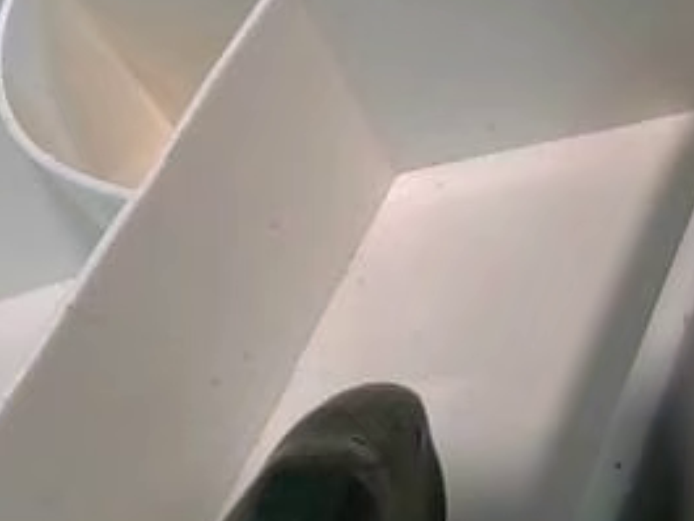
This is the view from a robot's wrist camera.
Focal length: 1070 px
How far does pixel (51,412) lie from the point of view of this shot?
approximately 0.123 meters

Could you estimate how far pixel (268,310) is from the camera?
approximately 0.139 meters

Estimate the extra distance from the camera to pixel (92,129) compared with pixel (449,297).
approximately 0.023 meters

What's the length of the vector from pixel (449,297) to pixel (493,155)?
approximately 0.024 meters

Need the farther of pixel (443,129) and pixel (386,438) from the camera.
pixel (443,129)

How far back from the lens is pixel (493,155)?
approximately 0.150 meters

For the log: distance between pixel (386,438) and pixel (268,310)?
approximately 0.056 meters

